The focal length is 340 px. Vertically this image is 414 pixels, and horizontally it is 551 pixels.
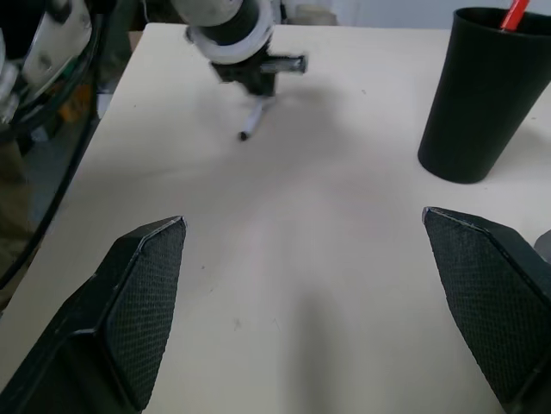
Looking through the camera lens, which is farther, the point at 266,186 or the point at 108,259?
the point at 266,186

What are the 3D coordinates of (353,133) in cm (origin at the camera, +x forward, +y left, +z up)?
(31.8, -7.6, 6.9)

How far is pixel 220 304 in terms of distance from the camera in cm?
18.4

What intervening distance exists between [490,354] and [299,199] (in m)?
0.181

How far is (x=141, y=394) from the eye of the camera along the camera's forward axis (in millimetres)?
67

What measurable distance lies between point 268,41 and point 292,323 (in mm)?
222

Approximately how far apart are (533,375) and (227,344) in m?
0.133

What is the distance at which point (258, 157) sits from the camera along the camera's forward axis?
0.933 feet

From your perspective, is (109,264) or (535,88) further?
(535,88)

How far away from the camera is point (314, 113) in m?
0.344

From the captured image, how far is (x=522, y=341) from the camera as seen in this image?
0.062 meters

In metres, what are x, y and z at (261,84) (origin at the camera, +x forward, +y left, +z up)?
(0.315, 0.010, 0.113)

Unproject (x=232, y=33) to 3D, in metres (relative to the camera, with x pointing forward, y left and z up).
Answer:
(0.252, 0.030, 0.130)

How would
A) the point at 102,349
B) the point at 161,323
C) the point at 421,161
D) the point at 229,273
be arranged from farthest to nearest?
the point at 421,161 > the point at 229,273 > the point at 161,323 > the point at 102,349

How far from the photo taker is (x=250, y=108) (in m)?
0.347

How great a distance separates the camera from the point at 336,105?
0.359 metres

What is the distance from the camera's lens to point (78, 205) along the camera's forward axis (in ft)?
0.790

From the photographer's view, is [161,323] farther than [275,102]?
No

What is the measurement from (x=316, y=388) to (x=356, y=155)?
7.68 inches

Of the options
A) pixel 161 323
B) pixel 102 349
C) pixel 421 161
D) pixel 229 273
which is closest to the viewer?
pixel 102 349

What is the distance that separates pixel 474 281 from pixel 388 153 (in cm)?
23.7

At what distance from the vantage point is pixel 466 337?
80 millimetres

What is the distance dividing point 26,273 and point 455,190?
0.300 metres
